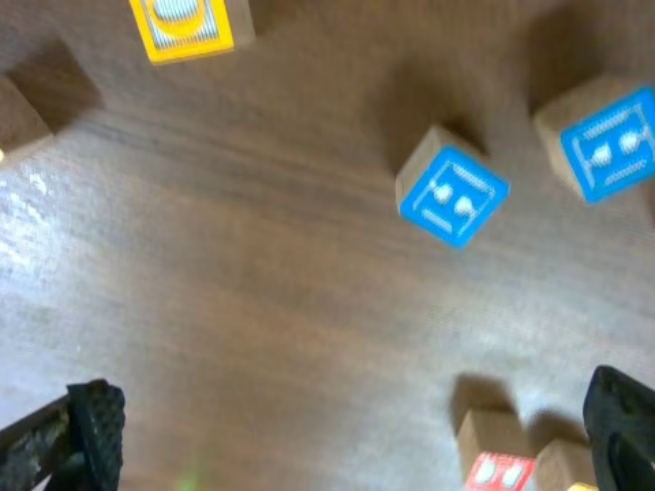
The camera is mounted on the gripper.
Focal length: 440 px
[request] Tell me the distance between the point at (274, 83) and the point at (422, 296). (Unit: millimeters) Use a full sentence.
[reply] The direct distance between the point at (274, 83) and the point at (422, 296) works out to 119 mm.
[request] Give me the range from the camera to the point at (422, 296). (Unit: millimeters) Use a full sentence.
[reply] The depth of the point at (422, 296) is 218 mm.
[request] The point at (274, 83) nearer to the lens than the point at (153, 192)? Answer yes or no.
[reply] Yes.
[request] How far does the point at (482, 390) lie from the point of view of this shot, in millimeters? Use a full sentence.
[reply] Judging by eye, the point at (482, 390) is 242 mm from the camera.
